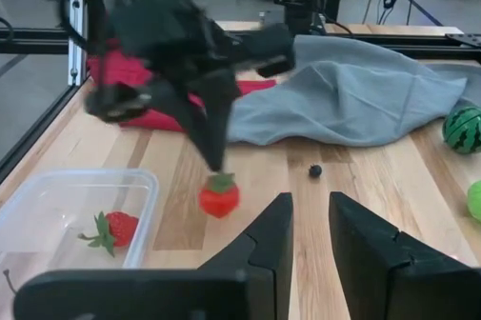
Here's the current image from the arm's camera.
Which side of centre, left or right, is the only one the dark green striped melon ball is absent from? -> left
If this photo were flipped left to right, which half would the dark green striped melon ball appear in, right or left? -> left
